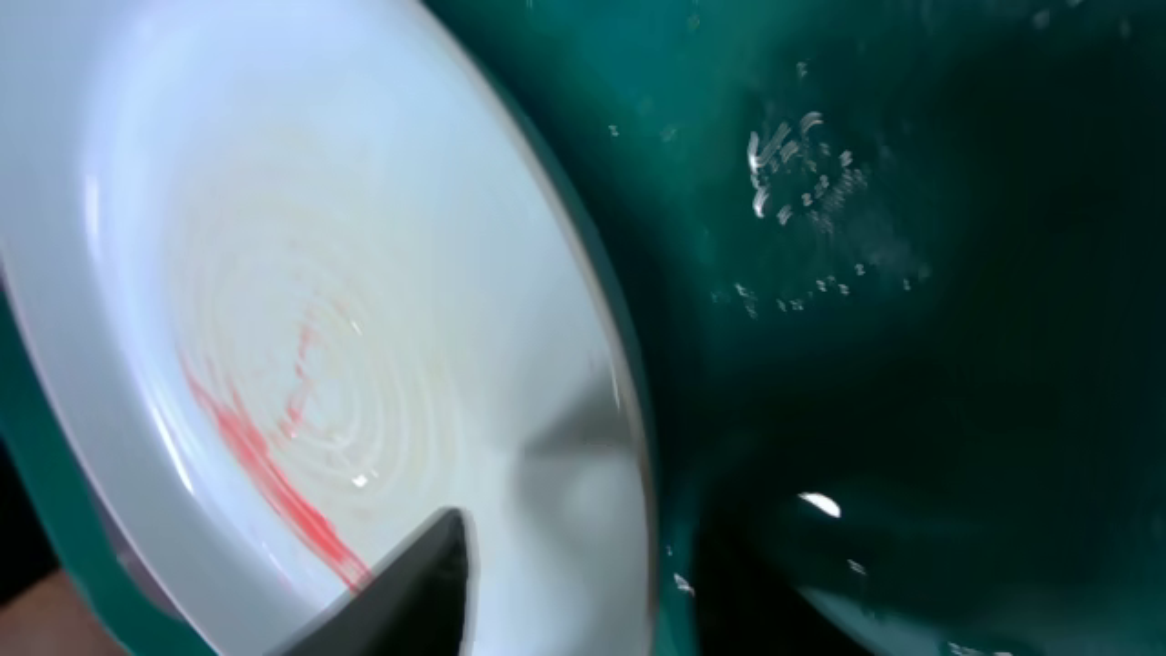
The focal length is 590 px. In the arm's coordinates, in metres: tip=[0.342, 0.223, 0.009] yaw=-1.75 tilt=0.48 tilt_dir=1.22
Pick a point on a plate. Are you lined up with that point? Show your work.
Plate: at (325, 347)
Where the gripper would land: (590, 524)
Gap right in the image ≈ -0.063 m
Gap up in the image ≈ 0.019 m
Image right, in the arm's axes = (cos(yaw), sin(yaw)) = (cos(-1.75), sin(-1.75)) = (-0.178, -0.984)
Image up, in the arm's axes = (-sin(yaw), cos(yaw)) = (0.984, -0.178)
Move = gap right × image right + gap up × image up = -0.063 × (-0.178, -0.984) + 0.019 × (0.984, -0.178) = (0.030, 0.059) m
Goal = tip + move = (0.342, 0.223) + (0.030, 0.059) = (0.372, 0.282) m
Length of the move = √(0.030² + 0.059²) = 0.066 m
Lined up (within 0.02 m)? 0.066 ≥ 0.02, so no
